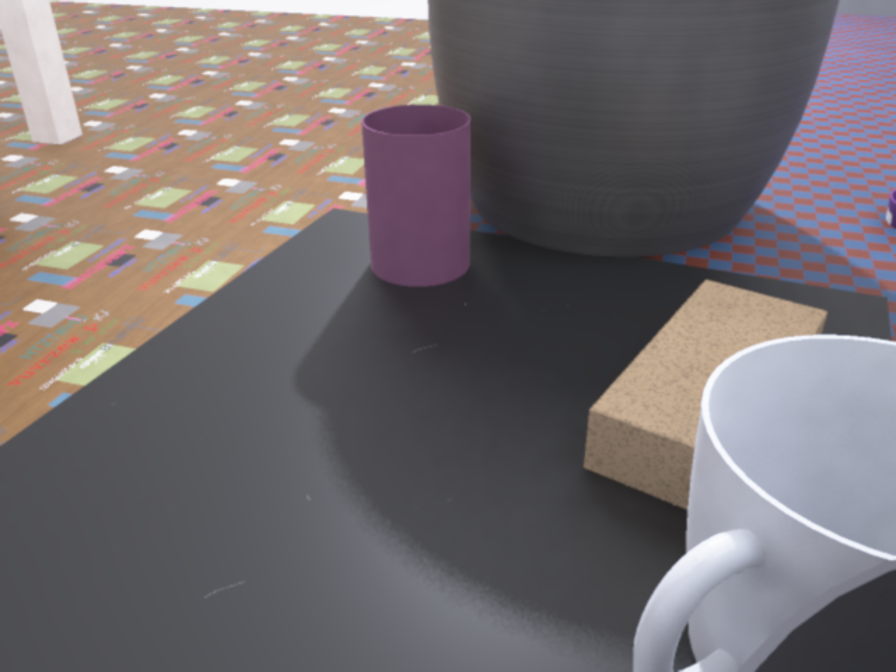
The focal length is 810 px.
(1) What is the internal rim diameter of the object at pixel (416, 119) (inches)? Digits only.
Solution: 2.3
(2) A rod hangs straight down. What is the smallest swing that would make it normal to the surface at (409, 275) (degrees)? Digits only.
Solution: 90
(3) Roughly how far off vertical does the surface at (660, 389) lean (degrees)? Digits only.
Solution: 90
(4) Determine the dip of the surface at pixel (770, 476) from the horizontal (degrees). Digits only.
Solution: 83
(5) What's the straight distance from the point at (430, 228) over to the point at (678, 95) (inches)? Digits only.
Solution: 5.9
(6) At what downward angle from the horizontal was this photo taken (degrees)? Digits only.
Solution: 31
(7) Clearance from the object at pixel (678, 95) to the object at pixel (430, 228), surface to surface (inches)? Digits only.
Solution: 0.5
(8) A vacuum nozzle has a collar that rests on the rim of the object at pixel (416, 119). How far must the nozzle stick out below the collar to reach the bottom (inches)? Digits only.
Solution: 3.4
